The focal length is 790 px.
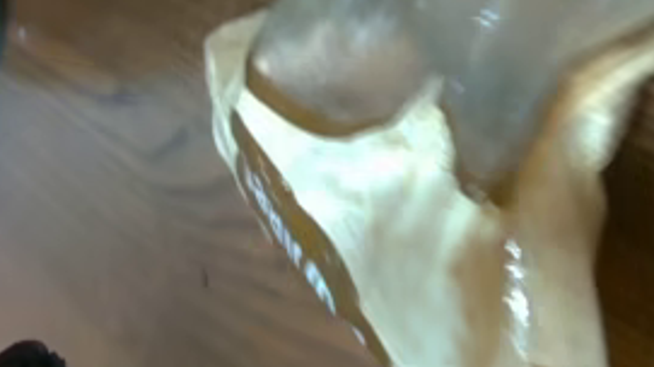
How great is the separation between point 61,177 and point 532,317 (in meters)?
0.254

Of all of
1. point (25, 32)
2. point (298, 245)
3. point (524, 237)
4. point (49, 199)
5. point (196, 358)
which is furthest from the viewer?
point (49, 199)

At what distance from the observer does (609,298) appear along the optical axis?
0.165 metres

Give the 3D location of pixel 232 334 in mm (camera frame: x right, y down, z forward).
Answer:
(-31, 51, 278)

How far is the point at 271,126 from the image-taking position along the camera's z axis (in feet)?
0.551

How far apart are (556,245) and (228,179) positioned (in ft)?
0.462

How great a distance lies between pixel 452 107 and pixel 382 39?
0.079 ft

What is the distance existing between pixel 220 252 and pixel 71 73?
0.340ft

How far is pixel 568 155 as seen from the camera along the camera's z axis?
0.131 m

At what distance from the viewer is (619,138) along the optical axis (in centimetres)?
15.4

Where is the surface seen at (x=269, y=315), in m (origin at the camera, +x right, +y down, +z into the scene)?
(-0.018, 0.041, 0.259)

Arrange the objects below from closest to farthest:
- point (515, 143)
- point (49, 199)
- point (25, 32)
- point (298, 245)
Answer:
point (515, 143) → point (298, 245) → point (25, 32) → point (49, 199)

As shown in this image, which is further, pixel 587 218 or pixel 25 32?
pixel 25 32

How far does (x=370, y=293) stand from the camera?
147mm

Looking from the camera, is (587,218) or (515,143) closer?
(515,143)

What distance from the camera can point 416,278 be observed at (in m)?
0.136

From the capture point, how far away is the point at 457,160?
4.71 inches

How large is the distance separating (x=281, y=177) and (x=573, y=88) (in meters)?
0.079

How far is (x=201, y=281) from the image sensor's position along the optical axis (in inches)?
11.16

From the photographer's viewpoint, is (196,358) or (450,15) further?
(196,358)

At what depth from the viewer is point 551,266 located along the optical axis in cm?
13.6

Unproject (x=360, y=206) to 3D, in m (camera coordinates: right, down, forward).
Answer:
(0.007, 0.004, 0.146)

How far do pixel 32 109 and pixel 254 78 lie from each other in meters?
0.211
